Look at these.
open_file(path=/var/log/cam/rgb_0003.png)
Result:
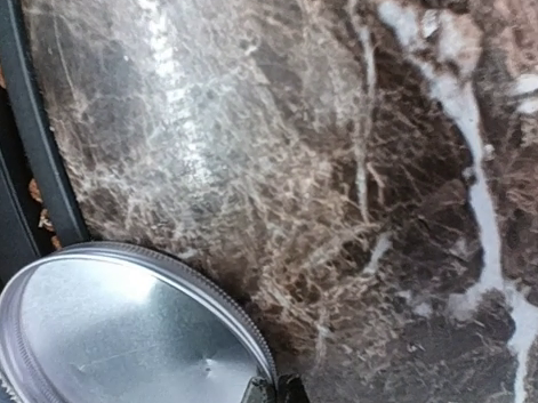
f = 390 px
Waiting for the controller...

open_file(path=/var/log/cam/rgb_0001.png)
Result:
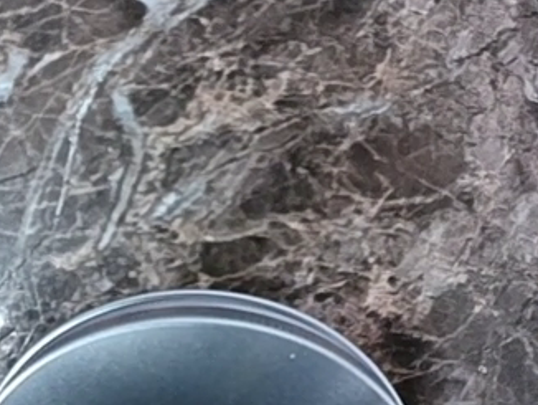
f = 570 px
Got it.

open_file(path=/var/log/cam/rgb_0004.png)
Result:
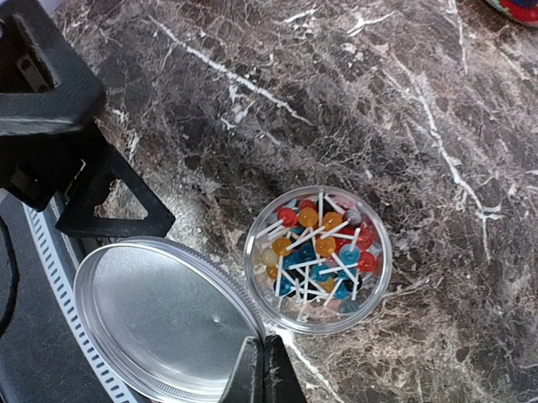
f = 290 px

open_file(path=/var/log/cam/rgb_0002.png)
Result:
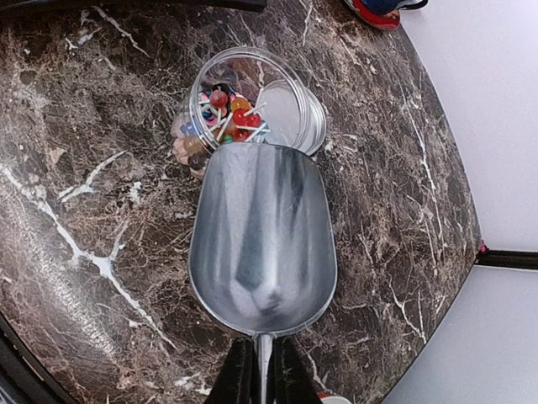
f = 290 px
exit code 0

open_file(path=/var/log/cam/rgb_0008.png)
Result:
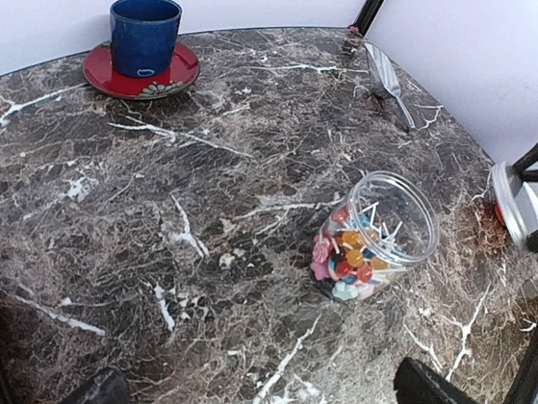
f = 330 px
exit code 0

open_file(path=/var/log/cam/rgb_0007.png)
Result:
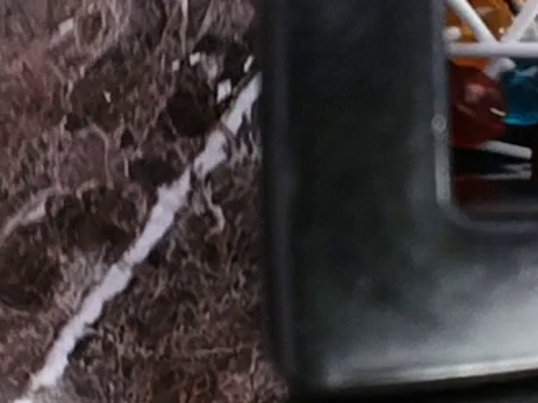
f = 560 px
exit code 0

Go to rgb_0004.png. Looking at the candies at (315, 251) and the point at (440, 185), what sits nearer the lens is the candies at (315, 251).
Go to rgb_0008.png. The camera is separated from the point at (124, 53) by 35 cm.
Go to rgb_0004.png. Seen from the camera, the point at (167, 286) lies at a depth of 10 cm.
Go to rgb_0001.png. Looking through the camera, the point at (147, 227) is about 9 cm away.
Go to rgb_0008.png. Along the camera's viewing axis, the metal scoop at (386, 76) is 52 cm out.
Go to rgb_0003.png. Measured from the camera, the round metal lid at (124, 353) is 10 cm away.
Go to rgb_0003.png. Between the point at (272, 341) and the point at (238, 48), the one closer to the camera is the point at (238, 48).
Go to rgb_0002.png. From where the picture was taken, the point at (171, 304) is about 24 cm away.
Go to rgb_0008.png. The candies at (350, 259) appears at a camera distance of 26 cm.
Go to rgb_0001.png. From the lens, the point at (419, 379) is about 10 cm away.
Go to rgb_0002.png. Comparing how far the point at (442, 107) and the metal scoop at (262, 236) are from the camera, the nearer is the metal scoop at (262, 236).
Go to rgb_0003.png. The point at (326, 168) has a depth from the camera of 8 cm.
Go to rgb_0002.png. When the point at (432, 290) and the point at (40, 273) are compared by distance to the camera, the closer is the point at (40, 273).
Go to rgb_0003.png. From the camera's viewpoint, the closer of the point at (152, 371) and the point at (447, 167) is the point at (447, 167).
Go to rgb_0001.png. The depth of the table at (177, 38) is 9 cm.
